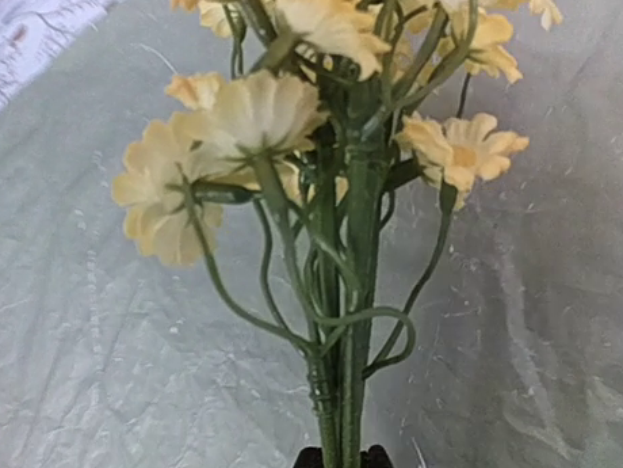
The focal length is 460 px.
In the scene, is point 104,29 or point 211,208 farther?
point 104,29

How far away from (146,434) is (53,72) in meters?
0.176

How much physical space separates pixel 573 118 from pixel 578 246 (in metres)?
0.038

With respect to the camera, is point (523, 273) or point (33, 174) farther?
point (33, 174)

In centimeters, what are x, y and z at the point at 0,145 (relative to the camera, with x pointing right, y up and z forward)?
(-16.4, 4.5, 20.3)

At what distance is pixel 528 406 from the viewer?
10.6cm

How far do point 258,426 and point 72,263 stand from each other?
0.319 feet

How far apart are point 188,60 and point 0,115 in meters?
0.133

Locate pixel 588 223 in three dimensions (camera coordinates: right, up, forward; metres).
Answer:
(0.076, 0.003, 0.111)

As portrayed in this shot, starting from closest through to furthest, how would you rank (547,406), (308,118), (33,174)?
(308,118) < (547,406) < (33,174)

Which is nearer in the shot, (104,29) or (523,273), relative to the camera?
(523,273)

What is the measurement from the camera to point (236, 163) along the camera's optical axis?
0.064 m

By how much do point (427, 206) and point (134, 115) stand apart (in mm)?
118

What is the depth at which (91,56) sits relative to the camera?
0.623 ft

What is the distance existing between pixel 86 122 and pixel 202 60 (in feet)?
0.199

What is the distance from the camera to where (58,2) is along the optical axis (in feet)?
0.709

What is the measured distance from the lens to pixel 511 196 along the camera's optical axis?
0.118 m

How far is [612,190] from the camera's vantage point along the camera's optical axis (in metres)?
0.110

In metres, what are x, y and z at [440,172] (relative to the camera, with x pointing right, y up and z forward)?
(0.021, 0.010, 0.072)

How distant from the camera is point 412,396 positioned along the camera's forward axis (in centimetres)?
11.6

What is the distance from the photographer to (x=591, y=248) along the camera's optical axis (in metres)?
0.109

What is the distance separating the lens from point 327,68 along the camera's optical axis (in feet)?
0.212

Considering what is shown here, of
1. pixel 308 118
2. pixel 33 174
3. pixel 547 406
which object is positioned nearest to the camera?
pixel 308 118
